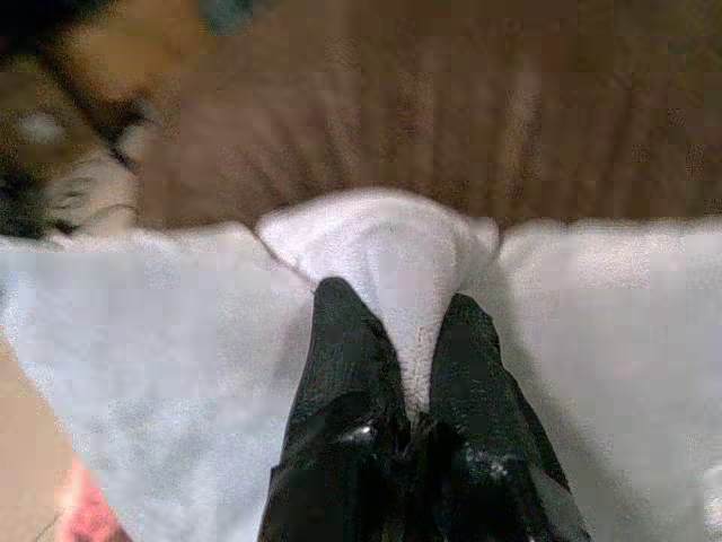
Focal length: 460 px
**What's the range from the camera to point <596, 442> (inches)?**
about 3.5 inches

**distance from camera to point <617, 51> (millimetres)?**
about 363 millimetres

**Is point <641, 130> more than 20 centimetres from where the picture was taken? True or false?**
true

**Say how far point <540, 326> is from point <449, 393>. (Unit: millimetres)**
about 49 millimetres

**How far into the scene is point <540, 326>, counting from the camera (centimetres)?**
about 10.2 centimetres

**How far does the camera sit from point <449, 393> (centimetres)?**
about 6.2 centimetres

